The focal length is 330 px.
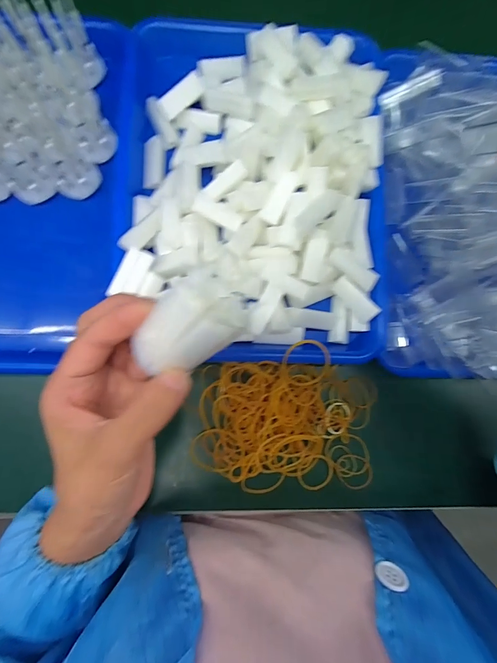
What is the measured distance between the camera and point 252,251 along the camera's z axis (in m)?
0.306

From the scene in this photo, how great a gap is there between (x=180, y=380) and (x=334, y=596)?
0.568ft

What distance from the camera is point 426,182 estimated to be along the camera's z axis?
0.327 meters

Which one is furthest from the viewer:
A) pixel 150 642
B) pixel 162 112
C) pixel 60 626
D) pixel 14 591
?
pixel 162 112

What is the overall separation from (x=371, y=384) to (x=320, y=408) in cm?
6.0

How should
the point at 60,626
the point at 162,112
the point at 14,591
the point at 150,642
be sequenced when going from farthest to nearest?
1. the point at 162,112
2. the point at 60,626
3. the point at 14,591
4. the point at 150,642

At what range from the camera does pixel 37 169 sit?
0.978ft

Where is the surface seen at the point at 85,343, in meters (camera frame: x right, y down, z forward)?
(-0.088, 0.007, 0.178)

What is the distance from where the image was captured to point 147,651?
0.170 m

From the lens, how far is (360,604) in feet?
0.669

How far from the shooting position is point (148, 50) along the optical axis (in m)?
0.323

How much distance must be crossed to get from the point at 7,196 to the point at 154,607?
0.353 metres

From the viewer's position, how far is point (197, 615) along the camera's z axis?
193mm

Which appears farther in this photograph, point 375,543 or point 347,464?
point 347,464

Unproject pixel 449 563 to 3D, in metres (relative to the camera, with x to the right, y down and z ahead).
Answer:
(0.178, 0.206, 0.292)

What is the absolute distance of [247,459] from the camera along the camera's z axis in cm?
29.7

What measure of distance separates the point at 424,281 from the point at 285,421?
190 millimetres

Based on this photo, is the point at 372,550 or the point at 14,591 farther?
the point at 372,550

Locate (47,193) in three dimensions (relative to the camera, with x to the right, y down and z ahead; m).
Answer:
(-0.191, -0.131, 0.312)

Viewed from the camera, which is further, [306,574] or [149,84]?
[149,84]

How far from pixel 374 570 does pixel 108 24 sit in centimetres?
50.7

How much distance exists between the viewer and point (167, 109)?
312 millimetres

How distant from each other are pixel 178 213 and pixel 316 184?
12.5cm
